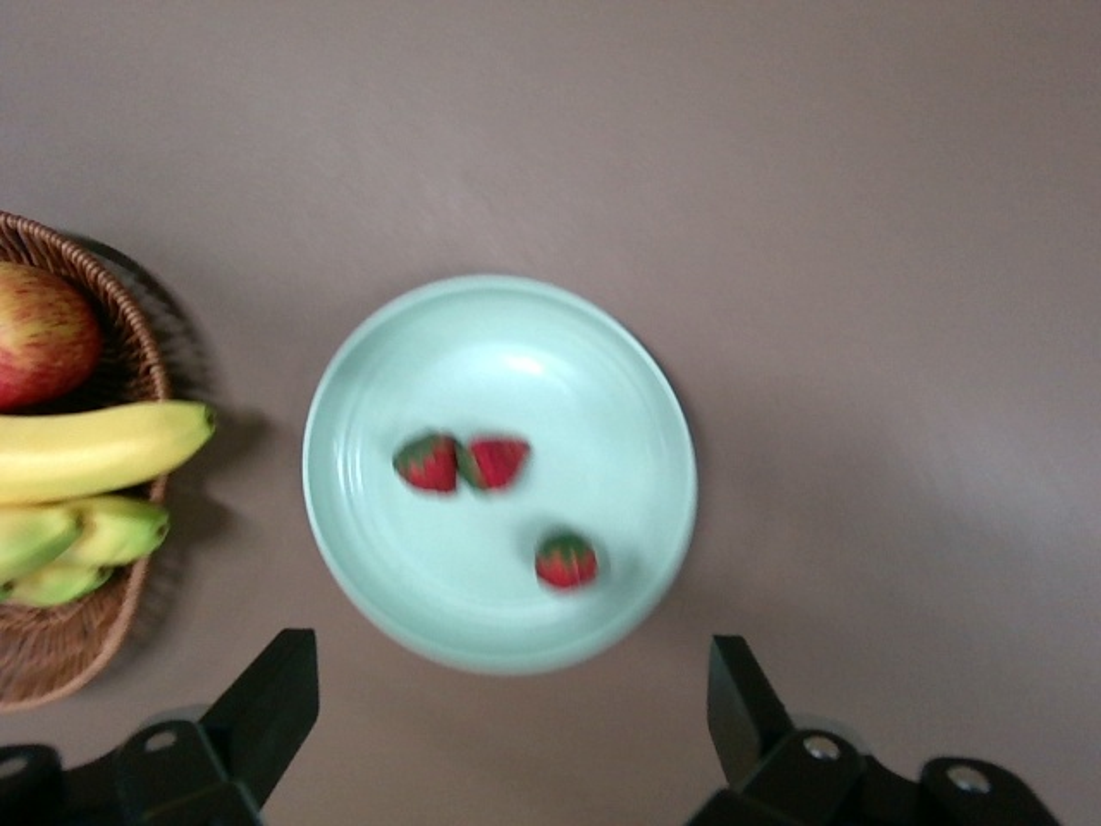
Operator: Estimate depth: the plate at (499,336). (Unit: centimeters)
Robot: Around 33.9 centimeters.
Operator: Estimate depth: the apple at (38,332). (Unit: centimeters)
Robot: Around 30.5 centimeters.
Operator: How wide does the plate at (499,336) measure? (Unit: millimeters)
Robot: Around 197 millimeters, I'd say.
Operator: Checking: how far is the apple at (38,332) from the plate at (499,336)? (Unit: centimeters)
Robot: I'd say 21.3 centimeters.
